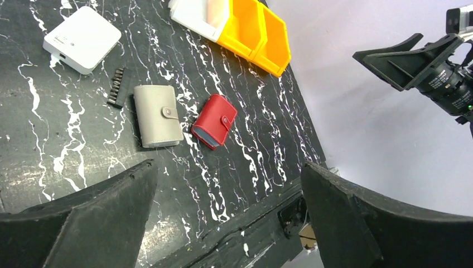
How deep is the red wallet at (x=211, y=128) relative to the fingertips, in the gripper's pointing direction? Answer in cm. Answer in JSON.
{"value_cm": 23.9}
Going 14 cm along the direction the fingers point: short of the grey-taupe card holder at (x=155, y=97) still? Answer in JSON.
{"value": true}
